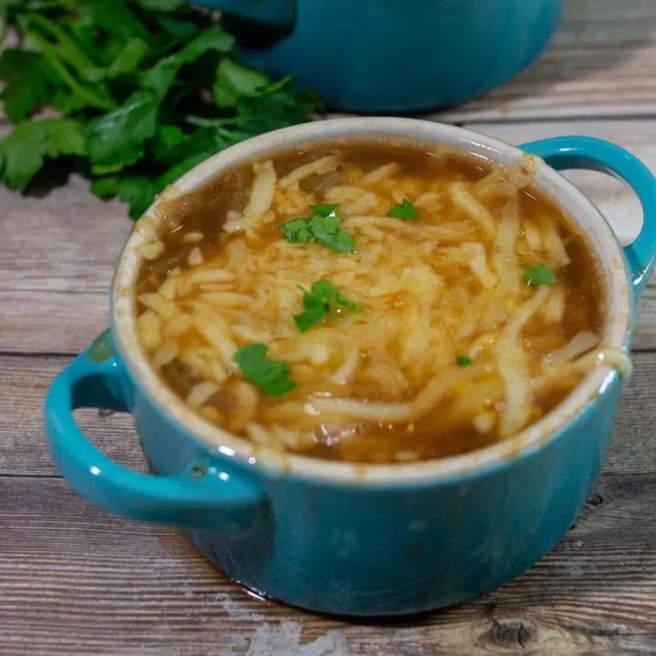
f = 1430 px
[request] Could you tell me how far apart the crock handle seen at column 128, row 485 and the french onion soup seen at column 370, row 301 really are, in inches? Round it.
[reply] Around 3 in, point to point.
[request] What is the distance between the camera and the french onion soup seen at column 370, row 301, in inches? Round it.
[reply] Roughly 14 in.
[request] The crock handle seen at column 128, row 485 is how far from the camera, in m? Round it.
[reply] About 0.31 m.
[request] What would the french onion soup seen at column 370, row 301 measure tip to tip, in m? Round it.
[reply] Around 0.11 m, longest side.
